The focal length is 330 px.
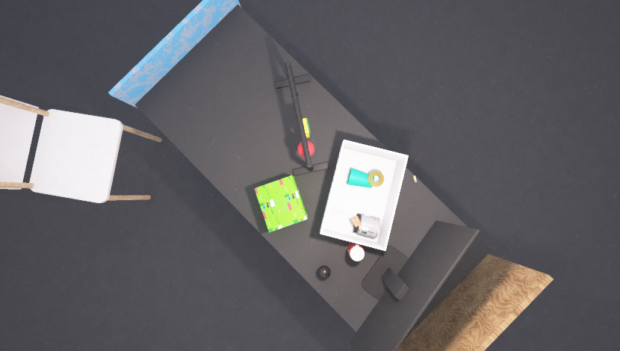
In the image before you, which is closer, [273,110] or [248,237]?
[273,110]

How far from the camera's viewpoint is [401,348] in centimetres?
153.2

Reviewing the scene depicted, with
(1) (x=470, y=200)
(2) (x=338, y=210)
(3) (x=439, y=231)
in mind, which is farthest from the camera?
(1) (x=470, y=200)

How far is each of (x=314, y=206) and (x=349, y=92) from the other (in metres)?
0.990

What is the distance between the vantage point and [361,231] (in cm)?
138.0

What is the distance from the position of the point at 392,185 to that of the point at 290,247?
0.515 metres

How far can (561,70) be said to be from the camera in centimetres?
212.4

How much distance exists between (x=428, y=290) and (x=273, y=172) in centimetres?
78.7

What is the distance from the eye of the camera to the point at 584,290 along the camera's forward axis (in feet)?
6.690

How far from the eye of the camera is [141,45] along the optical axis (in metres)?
2.230

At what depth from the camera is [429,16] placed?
2.175 metres

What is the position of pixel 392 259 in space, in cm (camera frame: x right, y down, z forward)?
(35.5, 36.1, 143.8)

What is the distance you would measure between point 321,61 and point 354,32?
0.948 feet

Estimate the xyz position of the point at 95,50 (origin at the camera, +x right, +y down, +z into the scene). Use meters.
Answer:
(-1.438, -0.838, 2.239)

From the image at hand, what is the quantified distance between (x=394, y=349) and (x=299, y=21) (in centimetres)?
198.1

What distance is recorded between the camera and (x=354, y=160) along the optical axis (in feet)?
4.845

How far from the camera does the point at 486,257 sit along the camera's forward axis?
1.568 m

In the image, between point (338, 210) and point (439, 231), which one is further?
point (338, 210)

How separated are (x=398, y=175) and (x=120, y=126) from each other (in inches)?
55.64

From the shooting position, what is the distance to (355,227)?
4.533 ft

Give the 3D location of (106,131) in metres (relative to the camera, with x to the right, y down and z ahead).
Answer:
(-1.050, -0.226, 1.727)

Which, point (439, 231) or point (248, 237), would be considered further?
point (248, 237)

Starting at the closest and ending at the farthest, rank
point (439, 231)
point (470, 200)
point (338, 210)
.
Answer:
1. point (439, 231)
2. point (338, 210)
3. point (470, 200)
